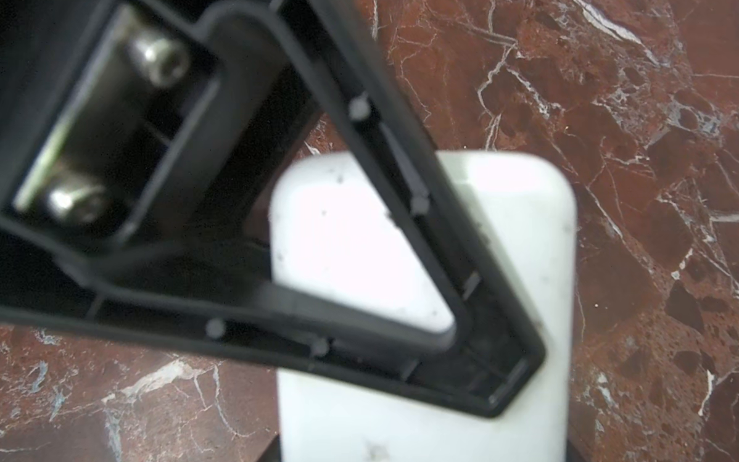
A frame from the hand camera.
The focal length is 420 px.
How far into the scene is the spot at pixel (694,406), counting from the camera? No need to be exact. 232 mm
Estimate depth: the spot at pixel (151,246). No need to be exact. 66 mm
how far away is the spot at pixel (27,391) from the spot at pixel (287,176)
No need to be exact. 279 mm
